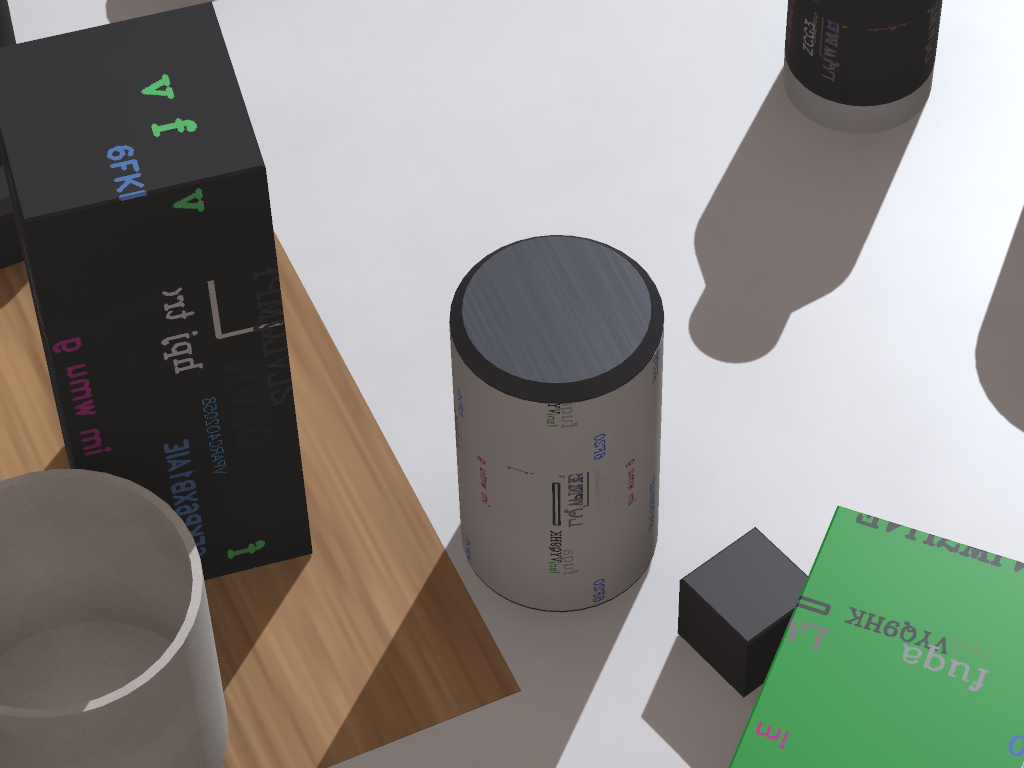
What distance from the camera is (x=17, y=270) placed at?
1138 millimetres

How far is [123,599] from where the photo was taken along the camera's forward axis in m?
1.027

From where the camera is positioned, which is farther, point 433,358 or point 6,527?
point 433,358

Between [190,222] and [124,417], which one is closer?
[190,222]

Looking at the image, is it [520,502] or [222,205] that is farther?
[520,502]

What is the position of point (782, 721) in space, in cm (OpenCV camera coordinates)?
(7.8, 9.8, 91.4)

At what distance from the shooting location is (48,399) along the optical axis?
110.2 centimetres

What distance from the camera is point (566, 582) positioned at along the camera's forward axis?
40.36 inches

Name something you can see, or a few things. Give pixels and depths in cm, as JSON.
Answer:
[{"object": "box", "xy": [158, 275], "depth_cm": 92.8}, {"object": "cube", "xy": [740, 608], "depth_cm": 100.4}]

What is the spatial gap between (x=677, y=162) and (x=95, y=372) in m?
0.292

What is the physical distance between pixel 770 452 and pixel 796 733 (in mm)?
188

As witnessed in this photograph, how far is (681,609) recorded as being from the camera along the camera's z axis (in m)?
1.024

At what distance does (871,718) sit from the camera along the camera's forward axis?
91.4cm

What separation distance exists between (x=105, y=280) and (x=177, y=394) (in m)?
0.062

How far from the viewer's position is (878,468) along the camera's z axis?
1.077m

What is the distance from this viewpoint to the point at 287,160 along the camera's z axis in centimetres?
116.9

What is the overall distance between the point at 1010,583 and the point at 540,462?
0.148m

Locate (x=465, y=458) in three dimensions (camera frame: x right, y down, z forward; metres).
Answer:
(-0.015, 0.024, 1.002)
